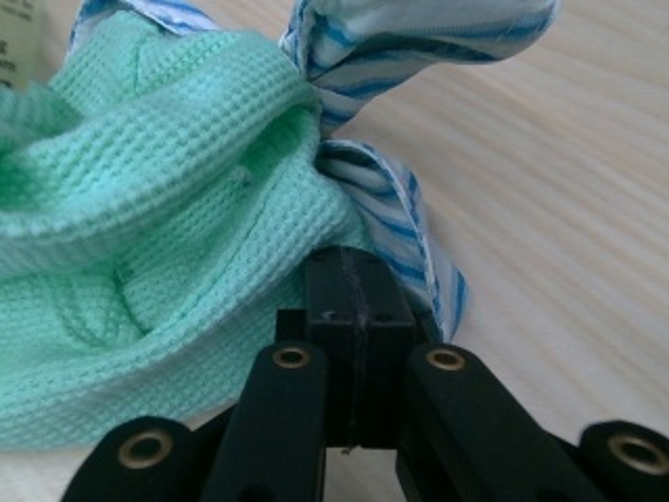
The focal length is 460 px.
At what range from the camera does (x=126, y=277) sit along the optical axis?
3.59 inches

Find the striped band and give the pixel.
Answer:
(396,214)

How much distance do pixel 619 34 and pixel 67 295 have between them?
7.30 inches

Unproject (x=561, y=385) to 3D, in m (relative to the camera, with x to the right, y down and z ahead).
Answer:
(0.053, 0.032, 0.111)

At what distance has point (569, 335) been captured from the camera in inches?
4.60

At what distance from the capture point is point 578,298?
0.121 meters

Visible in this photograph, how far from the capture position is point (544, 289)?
12.1 centimetres

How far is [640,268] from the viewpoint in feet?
0.411

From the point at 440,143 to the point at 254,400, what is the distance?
0.337 ft

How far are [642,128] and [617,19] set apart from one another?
1.84 inches

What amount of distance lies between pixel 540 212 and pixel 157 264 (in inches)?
4.03

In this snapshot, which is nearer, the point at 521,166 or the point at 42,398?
the point at 42,398

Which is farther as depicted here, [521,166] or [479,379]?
[521,166]

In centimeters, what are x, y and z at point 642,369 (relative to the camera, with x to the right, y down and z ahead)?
(7.3, 2.8, 11.4)

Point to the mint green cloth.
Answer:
[61, 260]

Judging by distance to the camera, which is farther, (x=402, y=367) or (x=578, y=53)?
(x=578, y=53)

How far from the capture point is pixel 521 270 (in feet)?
0.404

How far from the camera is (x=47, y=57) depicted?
0.145 m

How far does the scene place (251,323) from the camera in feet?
0.299
